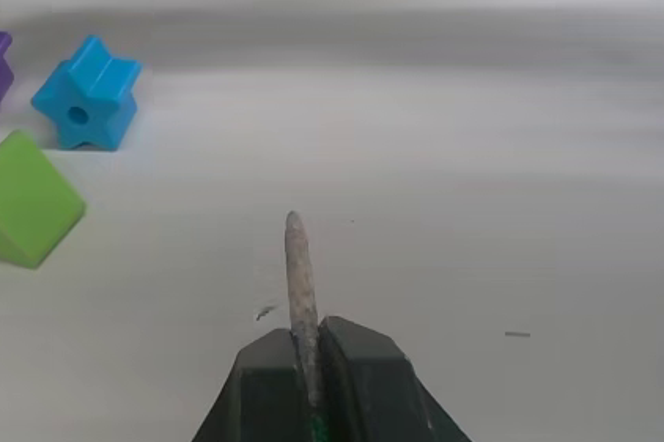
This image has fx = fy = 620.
Operator: gripper aperture needed for the blue star-shaped block seen at 84,92?
Robot: 3.2 centimetres
Operator: What is the depth value of the light green wedge-shaped block seen at 14,198?
Robot: 18.5 centimetres
Operator: How far is the blue star-shaped block seen at 84,92 from where the picture was taken?
Robot: 21.2 centimetres
